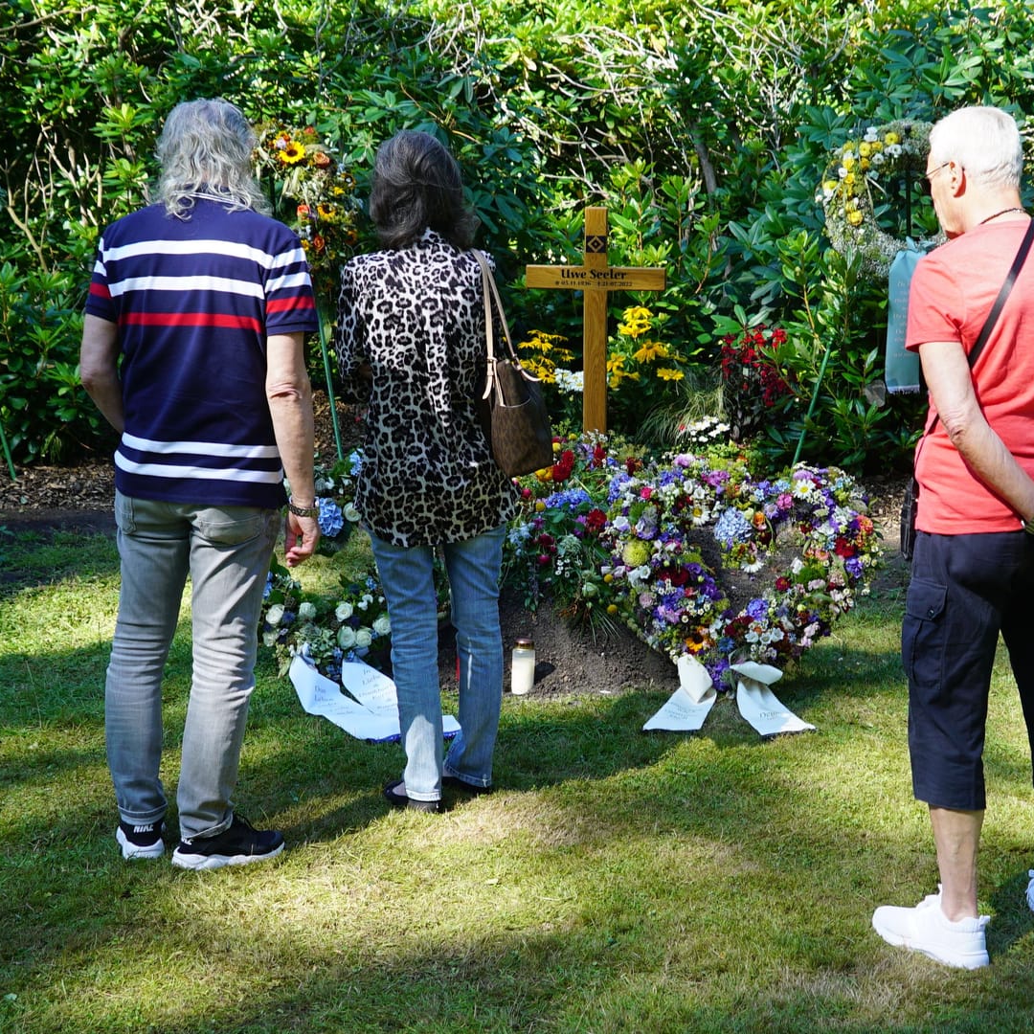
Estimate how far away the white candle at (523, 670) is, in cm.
461.3
